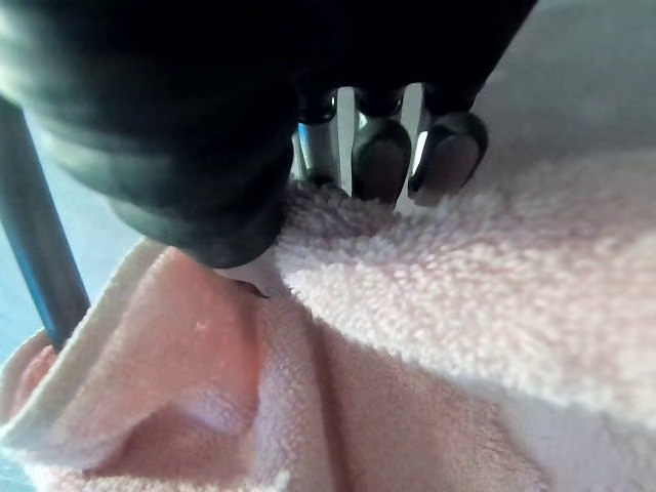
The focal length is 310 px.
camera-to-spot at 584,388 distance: 98 mm
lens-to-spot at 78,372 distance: 108 mm
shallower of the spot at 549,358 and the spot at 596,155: the spot at 549,358
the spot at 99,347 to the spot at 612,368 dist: 168 mm
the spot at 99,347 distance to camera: 108 mm
